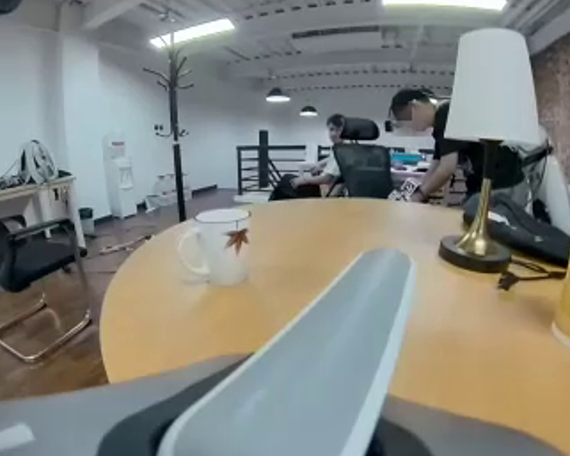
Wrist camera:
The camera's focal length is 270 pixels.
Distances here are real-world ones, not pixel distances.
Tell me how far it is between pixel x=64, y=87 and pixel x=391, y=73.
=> 5.36 m
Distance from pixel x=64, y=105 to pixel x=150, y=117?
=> 1.52 m
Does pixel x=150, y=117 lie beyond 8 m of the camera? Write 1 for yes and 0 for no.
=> 0
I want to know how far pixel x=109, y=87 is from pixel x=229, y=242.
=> 4.07 m
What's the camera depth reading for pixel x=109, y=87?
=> 3.00 m
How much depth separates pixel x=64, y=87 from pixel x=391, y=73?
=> 2.32 m
